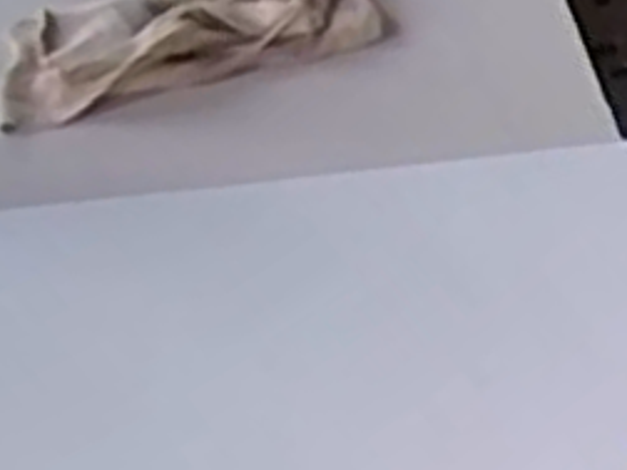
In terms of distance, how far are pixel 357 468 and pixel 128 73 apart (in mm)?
237

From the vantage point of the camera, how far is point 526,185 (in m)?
0.736

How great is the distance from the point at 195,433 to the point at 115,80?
20.3cm

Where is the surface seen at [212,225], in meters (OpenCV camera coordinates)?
(-0.045, -0.004, 0.721)

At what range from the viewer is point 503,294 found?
0.761 m

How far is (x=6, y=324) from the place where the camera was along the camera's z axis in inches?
27.47

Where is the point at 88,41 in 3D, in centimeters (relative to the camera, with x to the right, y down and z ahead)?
(-12.1, -10.5, 87.6)

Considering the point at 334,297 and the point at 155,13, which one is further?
the point at 155,13

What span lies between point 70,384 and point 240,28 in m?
0.247

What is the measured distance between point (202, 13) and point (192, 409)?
0.241m

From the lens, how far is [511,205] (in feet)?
2.425

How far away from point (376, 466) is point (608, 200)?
0.169 m

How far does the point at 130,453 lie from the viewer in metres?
0.737

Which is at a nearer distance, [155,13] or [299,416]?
[299,416]

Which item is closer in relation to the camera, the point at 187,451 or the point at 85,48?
the point at 187,451

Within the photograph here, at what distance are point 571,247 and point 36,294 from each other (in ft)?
0.810

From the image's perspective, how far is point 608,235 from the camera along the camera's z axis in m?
0.760

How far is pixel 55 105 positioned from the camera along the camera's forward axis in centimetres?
84.0

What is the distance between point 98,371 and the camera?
718mm

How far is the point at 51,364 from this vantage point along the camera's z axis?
70.9cm

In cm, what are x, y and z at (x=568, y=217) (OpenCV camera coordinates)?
(11.9, -0.8, 75.2)
